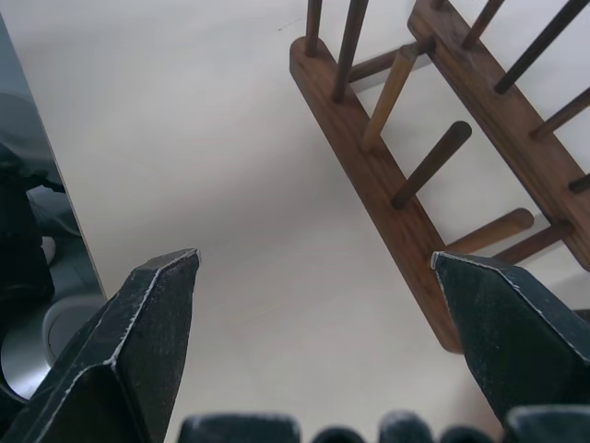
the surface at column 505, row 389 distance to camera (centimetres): 7.4
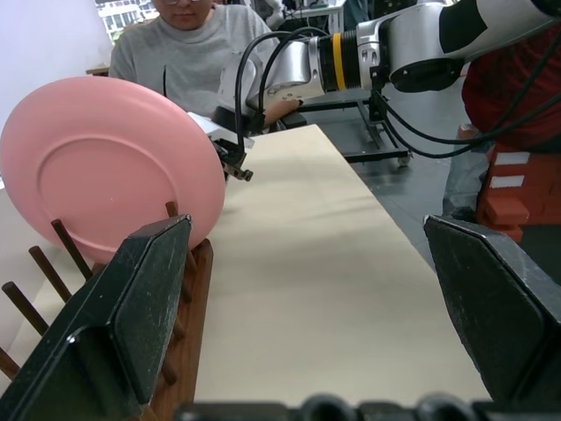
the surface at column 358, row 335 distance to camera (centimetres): 28.3
